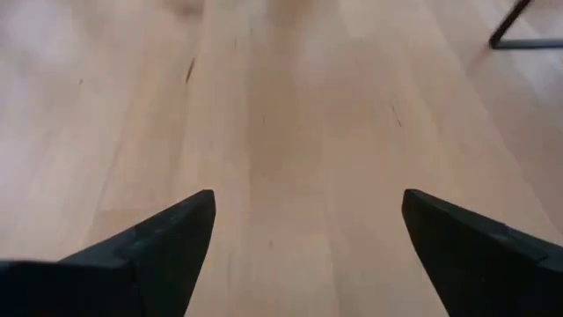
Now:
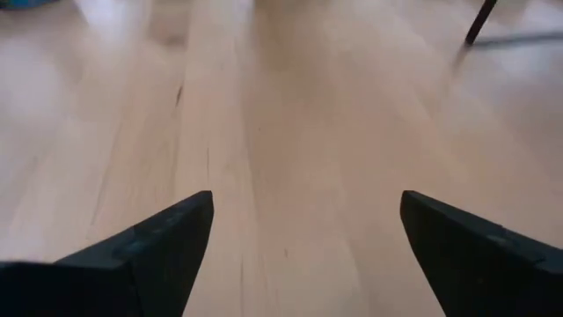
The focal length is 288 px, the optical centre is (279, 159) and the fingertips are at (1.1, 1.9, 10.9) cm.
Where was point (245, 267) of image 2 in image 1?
[233, 257]
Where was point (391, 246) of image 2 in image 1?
[372, 246]
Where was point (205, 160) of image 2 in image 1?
[208, 150]
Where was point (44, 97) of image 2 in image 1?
[62, 59]
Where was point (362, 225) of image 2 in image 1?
[348, 224]
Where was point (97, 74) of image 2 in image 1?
[113, 39]
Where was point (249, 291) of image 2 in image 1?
[233, 281]
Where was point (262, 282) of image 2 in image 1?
[246, 273]
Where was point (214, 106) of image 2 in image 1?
[222, 88]
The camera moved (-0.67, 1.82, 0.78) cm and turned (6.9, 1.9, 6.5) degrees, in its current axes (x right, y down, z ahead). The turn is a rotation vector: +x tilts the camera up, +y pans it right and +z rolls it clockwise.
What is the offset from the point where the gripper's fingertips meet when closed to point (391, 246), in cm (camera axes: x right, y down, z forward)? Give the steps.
In image 1: (372, 246)
Lens distortion: small
With the camera's turn undone = (372, 246) rotated by (-6.9, -1.9, -6.5) degrees = (377, 273)
Shift in y = 273 - 246 = 27 px
Pixels from centre = 273 - 159 = 114 px
Depth = (focal length × move down - pixels from centre × move ahead) / shift = (288 × 1.82 - 114 × 0.78) / 27 = (524.16 - 88.92) / 27 = 435.24 / 27 = 16.1 cm
Right of the camera = (x - centre x) × depth / focal length = (391 - 279) × 16.1 / 288 = 6.3 cm
Down from the camera = (y - centre y) × depth / focal length = (246 - 159) × 16.1 / 288 = 4.9 cm
Offset = (right, down, depth) - fingertips = (6.3, 4.9, 16.1) - (1.1, 1.9, 10.9) = (5.2, 3.0, 5.2) cm
If I closed now, would that point be between the fingertips? no
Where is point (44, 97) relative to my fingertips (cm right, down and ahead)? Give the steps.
In image 1: (62, 59)
Lens distortion: small
With the camera's turn undone = (62, 59) rotated by (-6.9, -1.9, -6.5) degrees = (45, 120)
Shift in y = 120 - 97 = 23 px
Pixels from centre = 120 - 159 = -39 px
Depth = (focal length × move down - pixels from centre × move ahead) / shift = (288 × 1.82 - (-39) × 0.78) / 23 = (524.16 - (-30.42)) / 23 = 554.58 / 23 = 24.1 cm
Right of the camera ≈ -20.0 cm
Down from the camera ≈ -5.3 cm
Offset = (right, down, depth) - fingertips = (-20.0, -5.3, 24.1) - (1.1, 1.9, 10.9) = (-21.1, -7.2, 13.2) cm
If I closed now, would that point be between the fingertips? no
